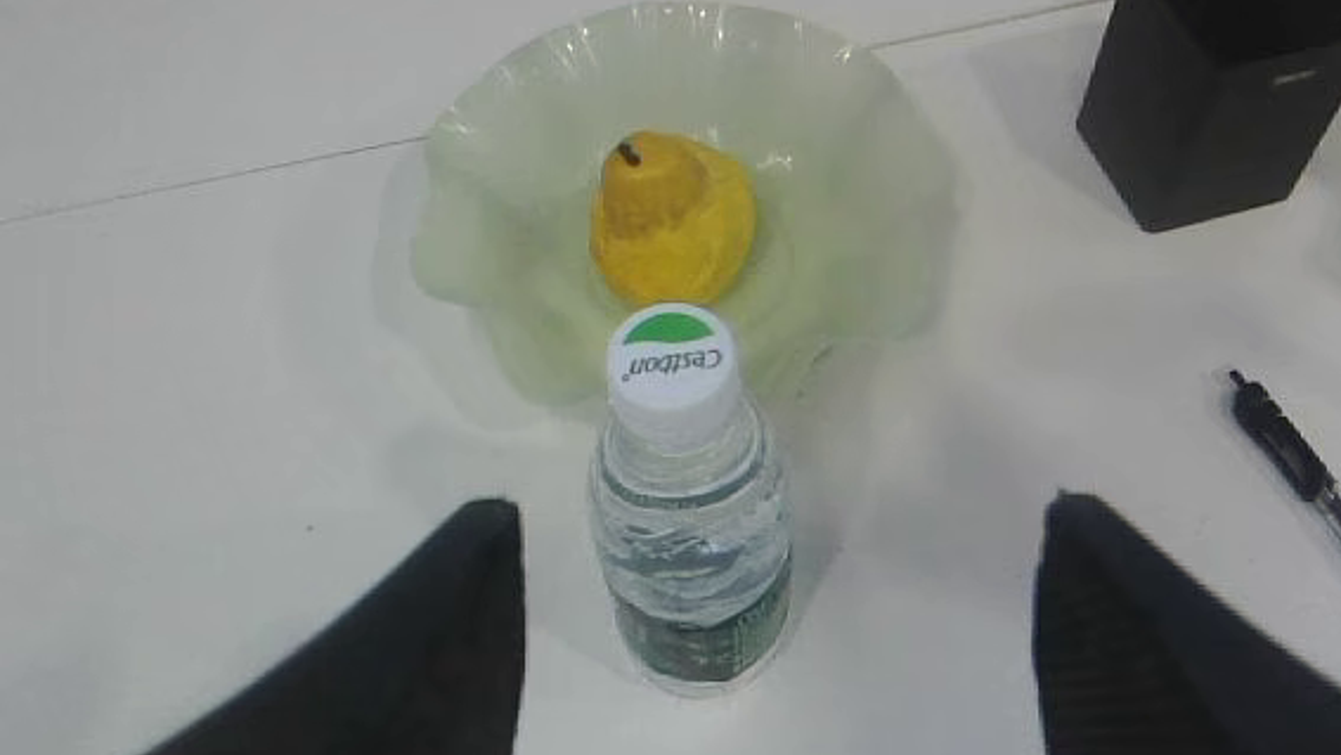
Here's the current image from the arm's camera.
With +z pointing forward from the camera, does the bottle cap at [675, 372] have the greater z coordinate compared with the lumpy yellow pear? no
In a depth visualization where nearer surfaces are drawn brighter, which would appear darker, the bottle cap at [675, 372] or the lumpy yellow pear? the lumpy yellow pear
